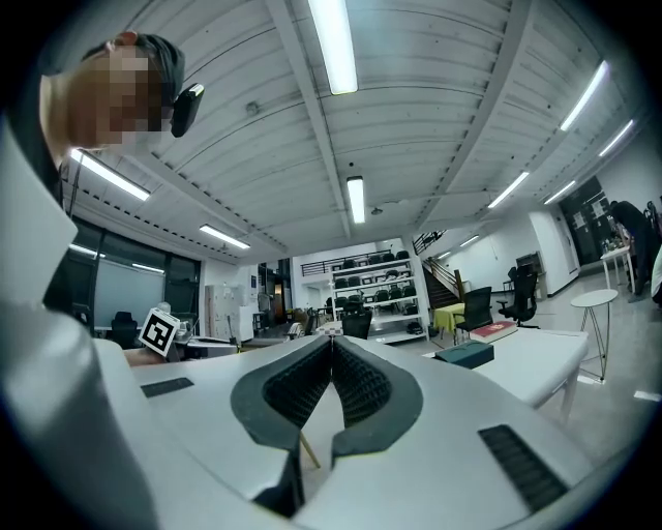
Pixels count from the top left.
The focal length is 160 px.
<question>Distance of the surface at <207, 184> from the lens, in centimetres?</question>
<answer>Approx. 183 centimetres</answer>
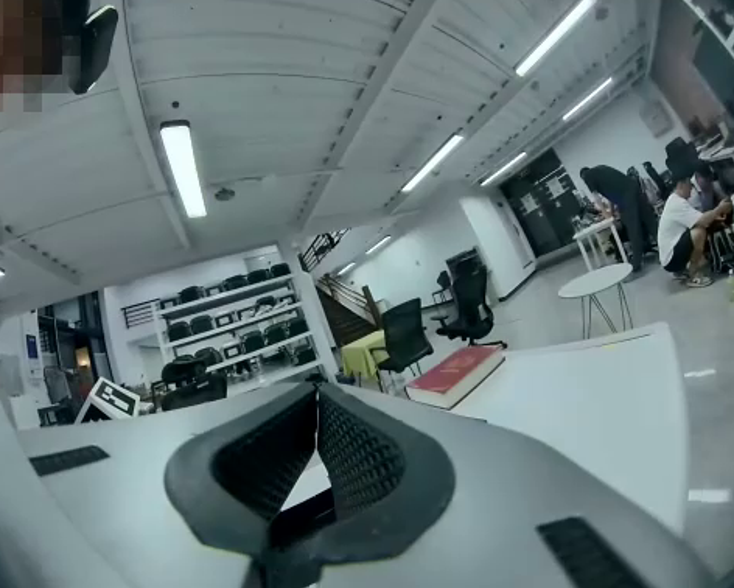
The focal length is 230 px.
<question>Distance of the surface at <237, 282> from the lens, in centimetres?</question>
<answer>Approx. 299 centimetres</answer>
